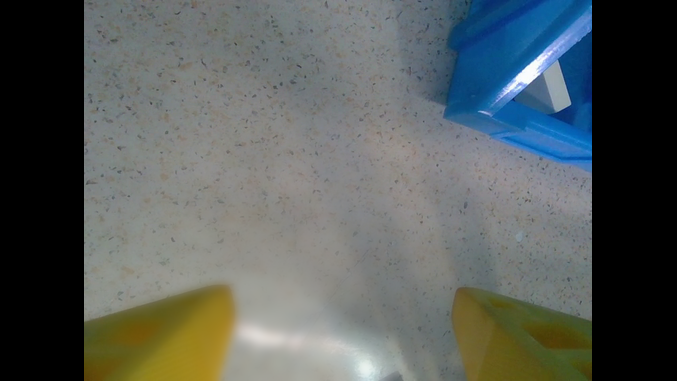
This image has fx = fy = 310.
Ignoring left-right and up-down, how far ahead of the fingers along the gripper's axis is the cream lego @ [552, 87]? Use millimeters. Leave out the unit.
165
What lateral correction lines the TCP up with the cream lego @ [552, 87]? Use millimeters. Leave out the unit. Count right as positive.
+151
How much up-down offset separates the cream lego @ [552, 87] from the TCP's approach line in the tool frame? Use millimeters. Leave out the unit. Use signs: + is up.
+38
